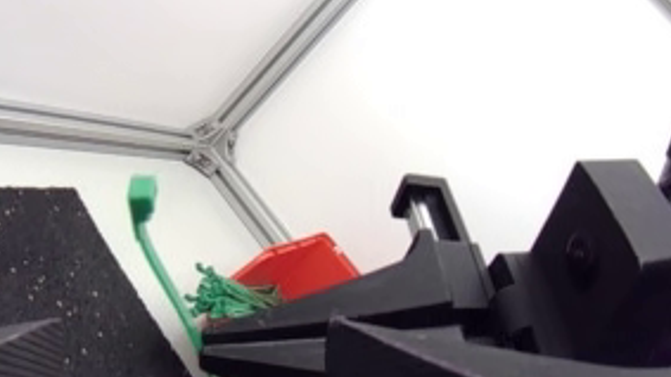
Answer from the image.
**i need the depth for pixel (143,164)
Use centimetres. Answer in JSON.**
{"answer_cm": 76.6}

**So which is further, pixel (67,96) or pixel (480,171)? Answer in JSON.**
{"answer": "pixel (480,171)"}

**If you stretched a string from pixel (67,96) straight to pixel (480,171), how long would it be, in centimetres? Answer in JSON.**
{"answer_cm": 60.2}

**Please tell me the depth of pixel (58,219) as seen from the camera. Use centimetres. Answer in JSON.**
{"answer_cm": 50.8}

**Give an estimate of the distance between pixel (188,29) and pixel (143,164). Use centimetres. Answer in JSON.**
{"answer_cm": 21.7}

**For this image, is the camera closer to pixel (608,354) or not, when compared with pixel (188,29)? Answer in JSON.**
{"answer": true}

